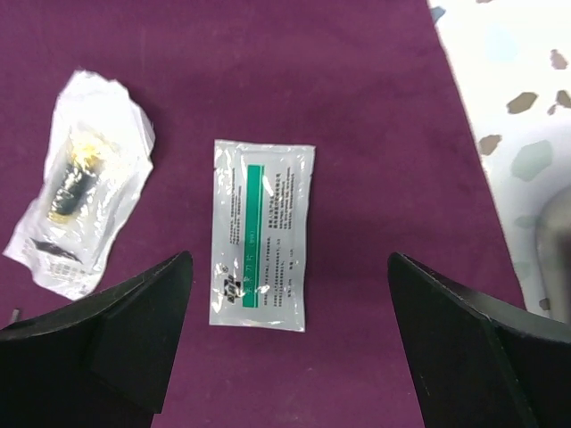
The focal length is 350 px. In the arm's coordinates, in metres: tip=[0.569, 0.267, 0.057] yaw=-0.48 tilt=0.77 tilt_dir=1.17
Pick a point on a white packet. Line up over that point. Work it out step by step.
White packet: pixel (262, 180)
Where the gripper would land: (293, 250)
Gap right in the picture ≈ -0.014 m
Gap up in the picture ≈ 0.034 m
Picture right, in the arm's axes = (cos(yaw), sin(yaw)) = (cos(-0.48), sin(-0.48)) = (0.887, -0.462)
Picture up, in the arm's axes = (-sin(yaw), cos(yaw)) = (0.462, 0.887)
Move = gap right × picture right + gap up × picture up = -0.014 × (0.887, -0.462) + 0.034 × (0.462, 0.887) = (0.003, 0.037) m
Target = tip + move = (0.569, 0.267) + (0.003, 0.037) = (0.572, 0.304) m
Length of the move = √(0.003² + 0.037²) = 0.037 m
Lined up before the move (within 0.02 m)? 0.037 ≥ 0.02, so no
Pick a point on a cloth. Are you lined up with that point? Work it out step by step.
Cloth: pixel (348, 78)
Where the gripper would land: (293, 250)
Gap right in the picture ≈ 0.025 m
Gap up in the picture ≈ 0.080 m
Picture right, in the arm's axes = (cos(yaw), sin(yaw)) = (cos(-0.48), sin(-0.48)) = (0.887, -0.462)
Picture up, in the arm's axes = (-sin(yaw), cos(yaw)) = (0.462, 0.887)
Move = gap right × picture right + gap up × picture up = 0.025 × (0.887, -0.462) + 0.080 × (0.462, 0.887) = (0.059, 0.059) m
Target = tip + move = (0.569, 0.267) + (0.059, 0.059) = (0.628, 0.326) m
Length of the move = √(0.059² + 0.059²) = 0.083 m
Lined up (within 0.02 m)? 0.083 ≥ 0.02, so no
